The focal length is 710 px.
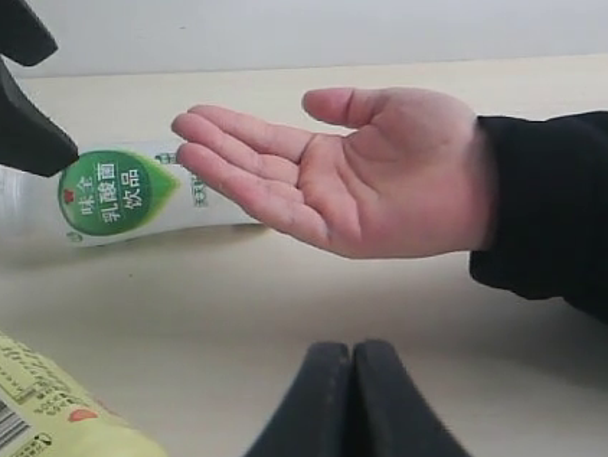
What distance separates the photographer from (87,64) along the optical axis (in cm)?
68.4

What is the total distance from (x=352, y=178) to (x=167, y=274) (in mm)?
167

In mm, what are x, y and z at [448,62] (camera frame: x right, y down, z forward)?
(140, -160, 673)

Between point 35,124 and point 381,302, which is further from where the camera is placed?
point 381,302

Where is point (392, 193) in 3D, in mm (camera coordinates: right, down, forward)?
(39, -15, 307)

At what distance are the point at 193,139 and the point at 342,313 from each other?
0.137 metres

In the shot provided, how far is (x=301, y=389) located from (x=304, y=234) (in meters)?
0.209

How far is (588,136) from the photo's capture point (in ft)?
0.966

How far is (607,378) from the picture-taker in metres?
0.352

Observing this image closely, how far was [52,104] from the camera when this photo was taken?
2.102 feet

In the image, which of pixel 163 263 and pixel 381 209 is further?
pixel 163 263

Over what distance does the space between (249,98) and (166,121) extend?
7.8cm

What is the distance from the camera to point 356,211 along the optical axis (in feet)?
1.012

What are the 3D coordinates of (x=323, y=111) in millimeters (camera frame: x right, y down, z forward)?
(9, -55, 334)

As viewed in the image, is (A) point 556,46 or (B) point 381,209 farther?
(A) point 556,46

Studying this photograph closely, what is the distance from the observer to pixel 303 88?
2.112 ft

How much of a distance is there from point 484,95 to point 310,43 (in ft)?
0.562

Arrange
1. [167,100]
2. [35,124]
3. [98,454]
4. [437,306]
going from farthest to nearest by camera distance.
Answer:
[167,100]
[437,306]
[35,124]
[98,454]

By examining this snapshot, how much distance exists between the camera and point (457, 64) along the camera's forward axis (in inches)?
26.35

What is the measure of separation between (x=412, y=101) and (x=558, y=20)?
0.411 metres

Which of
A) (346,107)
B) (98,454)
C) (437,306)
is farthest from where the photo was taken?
(437,306)

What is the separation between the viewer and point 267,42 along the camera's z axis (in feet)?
2.184

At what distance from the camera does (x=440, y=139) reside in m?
0.300
